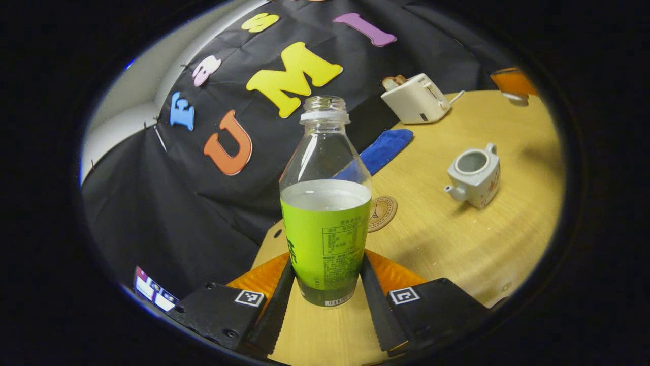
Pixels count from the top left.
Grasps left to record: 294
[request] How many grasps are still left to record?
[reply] 294 grasps
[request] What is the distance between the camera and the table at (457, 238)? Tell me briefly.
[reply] 0.132 meters, roughly.
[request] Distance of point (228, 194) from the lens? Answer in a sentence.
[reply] I'd say 0.711 meters.
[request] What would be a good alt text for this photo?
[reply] A fisheye view of a gripper holding an open bottle with a green label over a wooden table, with colorful letters on a black cloth behind.
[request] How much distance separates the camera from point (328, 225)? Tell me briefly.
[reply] Approximately 0.087 meters.
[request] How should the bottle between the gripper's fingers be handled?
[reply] Keep it upright and grip gently; it has no cap
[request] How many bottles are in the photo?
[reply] Just one
